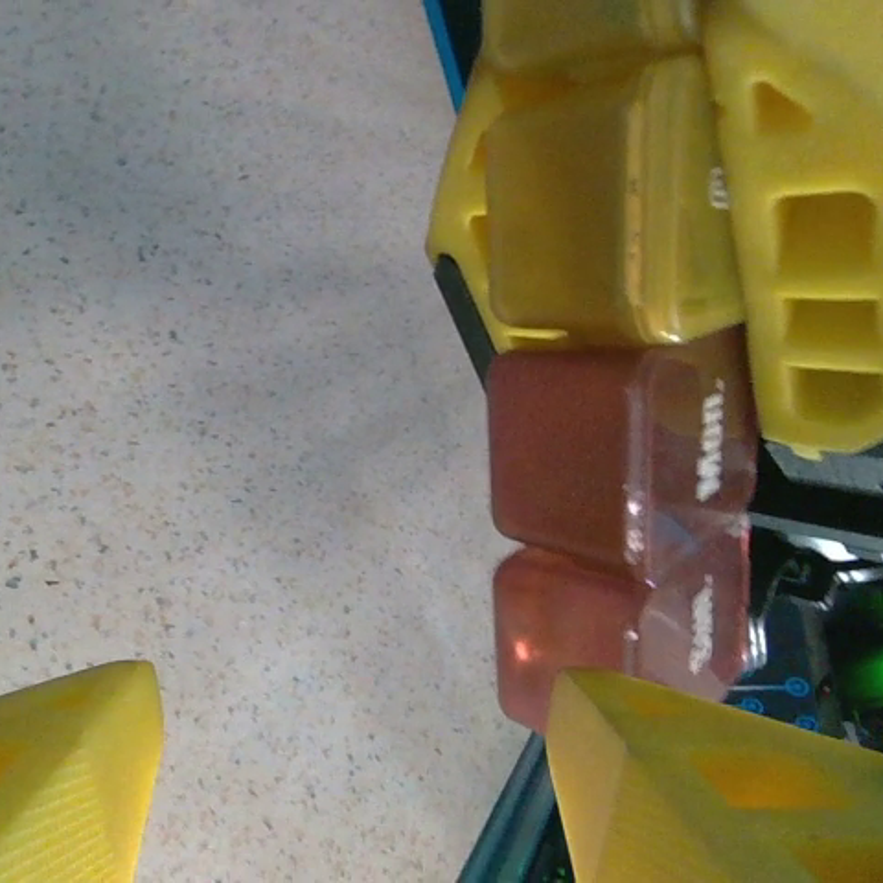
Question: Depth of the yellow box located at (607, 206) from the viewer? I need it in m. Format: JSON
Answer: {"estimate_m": 0.075}

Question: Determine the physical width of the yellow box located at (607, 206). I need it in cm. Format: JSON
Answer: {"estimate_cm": 2.5}

